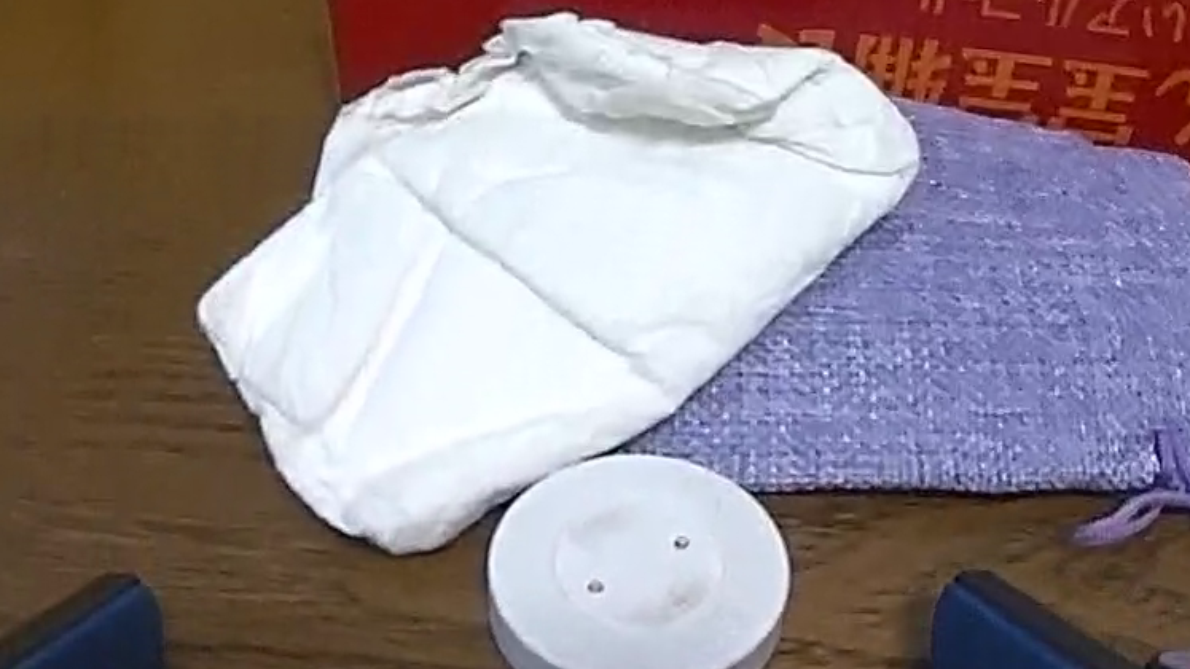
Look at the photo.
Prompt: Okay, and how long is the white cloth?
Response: 4.6 inches

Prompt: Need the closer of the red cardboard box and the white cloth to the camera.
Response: the white cloth

